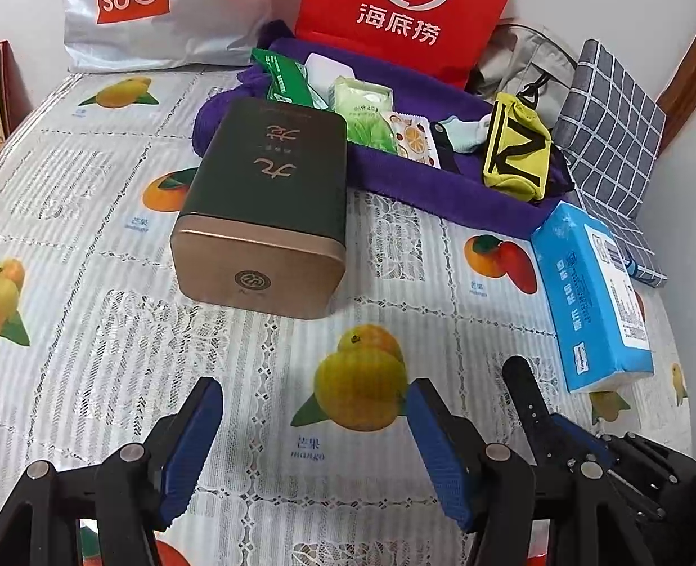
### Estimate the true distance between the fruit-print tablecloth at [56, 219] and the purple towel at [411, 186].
26.3 cm

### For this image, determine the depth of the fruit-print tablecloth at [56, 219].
17.2 cm

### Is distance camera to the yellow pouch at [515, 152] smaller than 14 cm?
nope

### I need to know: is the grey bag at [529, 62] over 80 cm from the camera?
nope

